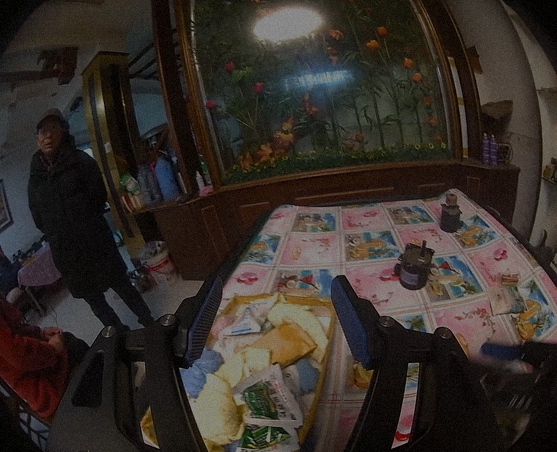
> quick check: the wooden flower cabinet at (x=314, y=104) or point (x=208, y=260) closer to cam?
the wooden flower cabinet at (x=314, y=104)
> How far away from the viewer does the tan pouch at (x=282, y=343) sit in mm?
230 mm
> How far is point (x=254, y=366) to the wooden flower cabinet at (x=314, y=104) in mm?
1382 mm
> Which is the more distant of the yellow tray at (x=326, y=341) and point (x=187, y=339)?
the yellow tray at (x=326, y=341)
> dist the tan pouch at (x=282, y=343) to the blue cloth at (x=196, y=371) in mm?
117 mm
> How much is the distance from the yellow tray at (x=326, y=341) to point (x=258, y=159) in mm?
1337 mm
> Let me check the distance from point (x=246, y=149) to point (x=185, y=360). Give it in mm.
1490 mm
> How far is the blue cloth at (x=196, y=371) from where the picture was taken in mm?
213 mm
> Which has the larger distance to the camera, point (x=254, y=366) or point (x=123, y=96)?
point (x=123, y=96)
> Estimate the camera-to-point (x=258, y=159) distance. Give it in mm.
1411 mm
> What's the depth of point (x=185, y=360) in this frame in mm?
60 mm
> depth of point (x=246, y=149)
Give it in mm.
1417 mm
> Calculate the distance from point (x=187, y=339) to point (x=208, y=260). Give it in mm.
1670 mm
